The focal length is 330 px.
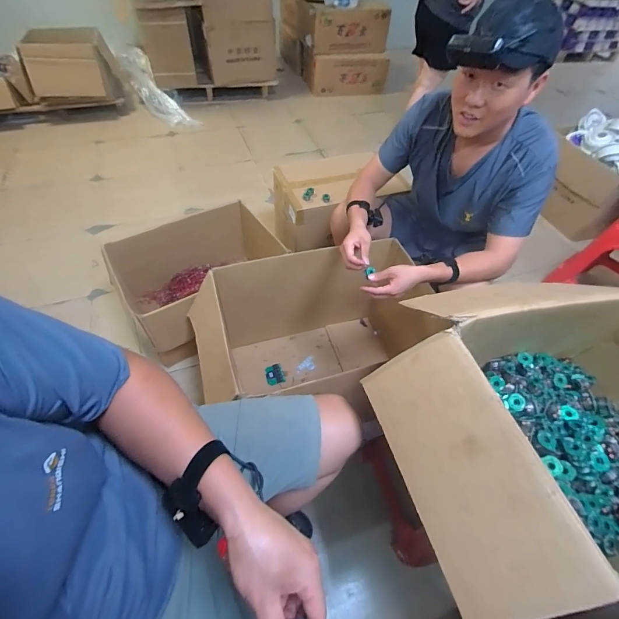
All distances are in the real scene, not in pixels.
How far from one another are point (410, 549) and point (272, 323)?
913mm

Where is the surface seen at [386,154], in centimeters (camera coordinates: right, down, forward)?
(24.7, -49.8, 106.2)

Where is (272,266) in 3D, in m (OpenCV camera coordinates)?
(-0.128, -0.149, 1.144)

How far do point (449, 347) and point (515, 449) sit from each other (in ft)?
0.511

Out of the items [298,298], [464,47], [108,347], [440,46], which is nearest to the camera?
[108,347]

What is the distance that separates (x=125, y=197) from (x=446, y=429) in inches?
94.95

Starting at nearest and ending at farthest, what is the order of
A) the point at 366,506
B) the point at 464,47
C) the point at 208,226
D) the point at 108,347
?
the point at 108,347 < the point at 464,47 < the point at 366,506 < the point at 208,226

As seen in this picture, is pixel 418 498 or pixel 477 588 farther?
pixel 418 498

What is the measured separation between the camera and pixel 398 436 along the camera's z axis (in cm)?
50.5

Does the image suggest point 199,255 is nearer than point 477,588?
No

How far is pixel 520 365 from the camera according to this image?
0.757m

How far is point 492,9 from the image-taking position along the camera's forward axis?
69.7 cm

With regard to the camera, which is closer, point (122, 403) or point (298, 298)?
point (122, 403)

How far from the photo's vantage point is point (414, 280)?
2.836 ft

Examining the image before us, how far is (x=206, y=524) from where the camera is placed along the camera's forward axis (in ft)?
1.199

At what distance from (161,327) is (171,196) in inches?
56.18

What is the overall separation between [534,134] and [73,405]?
1.106 meters

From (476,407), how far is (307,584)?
0.305 meters

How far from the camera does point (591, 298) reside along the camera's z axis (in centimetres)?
61.9

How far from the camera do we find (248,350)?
1440 mm

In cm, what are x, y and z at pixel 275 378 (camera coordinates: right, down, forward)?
(-13.7, 28.3, 135.3)

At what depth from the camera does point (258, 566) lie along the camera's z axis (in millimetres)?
308

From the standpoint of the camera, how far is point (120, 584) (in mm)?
343
